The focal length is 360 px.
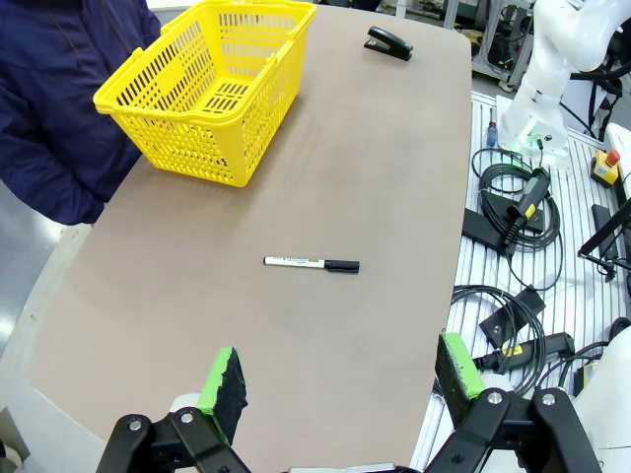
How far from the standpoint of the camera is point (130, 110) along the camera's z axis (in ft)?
1.379

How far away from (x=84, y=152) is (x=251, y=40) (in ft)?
1.327

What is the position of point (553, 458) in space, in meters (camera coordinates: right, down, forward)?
(0.063, 0.058, 0.065)

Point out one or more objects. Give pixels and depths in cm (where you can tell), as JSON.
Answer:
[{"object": "black stapler", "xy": [388, 42], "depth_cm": 75.1}, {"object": "white band", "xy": [311, 262]}, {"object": "yellow basket", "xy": [207, 90], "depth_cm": 69.5}, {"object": "person", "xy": [49, 119], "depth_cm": 51.1}]

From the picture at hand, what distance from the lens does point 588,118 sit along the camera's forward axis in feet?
5.262

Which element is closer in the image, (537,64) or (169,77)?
(169,77)

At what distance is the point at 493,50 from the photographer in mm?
1978

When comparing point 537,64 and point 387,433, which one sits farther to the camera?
point 537,64

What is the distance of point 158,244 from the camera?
0.532 meters

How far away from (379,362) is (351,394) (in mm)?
56

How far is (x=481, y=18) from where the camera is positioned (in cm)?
205.6

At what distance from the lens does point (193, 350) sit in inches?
17.80

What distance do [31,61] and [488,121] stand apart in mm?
1075

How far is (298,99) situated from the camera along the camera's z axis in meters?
0.693

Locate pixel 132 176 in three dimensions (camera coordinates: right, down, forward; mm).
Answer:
(-337, -117, 602)

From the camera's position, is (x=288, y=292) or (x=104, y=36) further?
(x=104, y=36)

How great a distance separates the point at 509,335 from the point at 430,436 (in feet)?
0.766

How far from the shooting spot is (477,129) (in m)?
0.850
